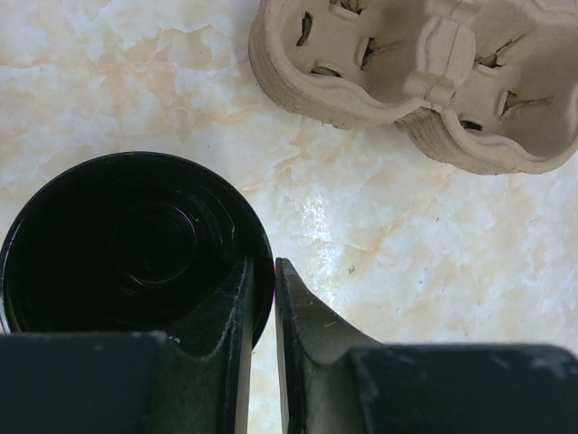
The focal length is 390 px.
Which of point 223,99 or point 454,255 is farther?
point 454,255

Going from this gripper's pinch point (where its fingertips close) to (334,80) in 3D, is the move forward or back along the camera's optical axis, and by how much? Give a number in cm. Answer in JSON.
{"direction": "forward", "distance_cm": 6.5}

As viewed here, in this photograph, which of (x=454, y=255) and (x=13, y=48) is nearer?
(x=13, y=48)

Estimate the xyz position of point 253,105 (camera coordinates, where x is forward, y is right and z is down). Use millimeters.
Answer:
(277, -26, -79)

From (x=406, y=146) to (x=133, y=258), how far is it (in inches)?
9.01

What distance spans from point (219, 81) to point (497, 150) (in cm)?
18.3

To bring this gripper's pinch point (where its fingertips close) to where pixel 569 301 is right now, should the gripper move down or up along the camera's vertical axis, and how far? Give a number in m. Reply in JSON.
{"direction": "down", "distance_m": 0.062}

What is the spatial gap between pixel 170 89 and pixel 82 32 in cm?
6.3

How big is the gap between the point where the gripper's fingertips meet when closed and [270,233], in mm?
142

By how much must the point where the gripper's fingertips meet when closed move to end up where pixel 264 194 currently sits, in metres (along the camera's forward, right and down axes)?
(0.137, -0.009, -0.036)

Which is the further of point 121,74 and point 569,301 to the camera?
point 569,301

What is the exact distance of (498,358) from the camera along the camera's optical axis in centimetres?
3.3

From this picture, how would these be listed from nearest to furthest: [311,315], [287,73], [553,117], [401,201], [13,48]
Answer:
1. [311,315]
2. [287,73]
3. [13,48]
4. [553,117]
5. [401,201]

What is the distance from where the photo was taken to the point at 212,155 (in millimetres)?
272

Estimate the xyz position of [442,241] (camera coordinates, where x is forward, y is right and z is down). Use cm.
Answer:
(33.9, 12.9, 2.1)

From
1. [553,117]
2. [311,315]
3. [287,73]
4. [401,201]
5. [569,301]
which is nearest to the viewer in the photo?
[311,315]

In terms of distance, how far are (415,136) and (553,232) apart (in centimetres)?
20.8

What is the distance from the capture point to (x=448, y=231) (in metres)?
0.340

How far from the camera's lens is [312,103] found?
0.711 feet

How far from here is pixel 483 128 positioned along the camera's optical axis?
28.5cm

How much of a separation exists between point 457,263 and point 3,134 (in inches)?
13.99

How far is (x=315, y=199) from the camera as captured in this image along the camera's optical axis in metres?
0.299

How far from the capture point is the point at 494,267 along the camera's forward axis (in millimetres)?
359

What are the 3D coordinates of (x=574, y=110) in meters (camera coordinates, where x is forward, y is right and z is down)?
(0.253, 0.178, -0.066)

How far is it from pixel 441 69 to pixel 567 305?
297mm

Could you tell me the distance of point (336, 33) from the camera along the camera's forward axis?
25.2cm

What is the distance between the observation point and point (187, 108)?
263 mm
